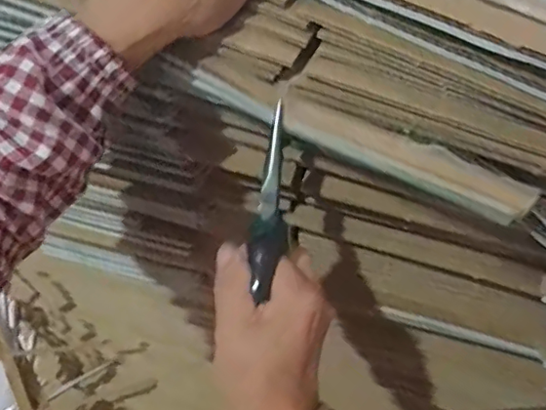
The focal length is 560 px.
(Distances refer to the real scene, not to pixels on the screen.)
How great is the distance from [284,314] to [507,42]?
17.9cm

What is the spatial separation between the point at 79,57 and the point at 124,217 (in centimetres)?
21.0

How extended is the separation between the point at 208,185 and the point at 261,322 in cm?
14.7

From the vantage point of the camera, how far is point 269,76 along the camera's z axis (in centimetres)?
32.9

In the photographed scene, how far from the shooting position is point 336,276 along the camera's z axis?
0.466 metres

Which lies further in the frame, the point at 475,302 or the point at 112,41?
the point at 475,302

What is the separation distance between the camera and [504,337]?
45.0 centimetres

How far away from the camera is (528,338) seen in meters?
0.441

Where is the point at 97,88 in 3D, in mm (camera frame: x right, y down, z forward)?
(-90, -60, 286)

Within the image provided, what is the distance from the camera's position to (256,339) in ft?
0.974

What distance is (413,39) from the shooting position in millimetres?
306

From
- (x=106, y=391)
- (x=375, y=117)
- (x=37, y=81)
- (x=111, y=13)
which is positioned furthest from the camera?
(x=106, y=391)

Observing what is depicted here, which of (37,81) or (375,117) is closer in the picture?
(37,81)

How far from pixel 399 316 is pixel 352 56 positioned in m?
0.235

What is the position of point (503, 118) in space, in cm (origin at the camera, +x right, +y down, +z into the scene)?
(12.2, -4.5, 29.6)

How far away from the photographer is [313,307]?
0.988ft

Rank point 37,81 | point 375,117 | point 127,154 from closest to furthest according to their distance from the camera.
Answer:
point 37,81
point 375,117
point 127,154

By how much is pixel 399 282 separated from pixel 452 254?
0.194 ft

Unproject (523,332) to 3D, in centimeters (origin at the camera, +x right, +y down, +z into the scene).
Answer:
(19.8, 10.1, 44.5)

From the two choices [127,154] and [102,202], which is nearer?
[127,154]

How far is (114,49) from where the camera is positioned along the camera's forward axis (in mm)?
286

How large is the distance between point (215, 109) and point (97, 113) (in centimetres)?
9.7

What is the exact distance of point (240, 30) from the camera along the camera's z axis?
0.327m
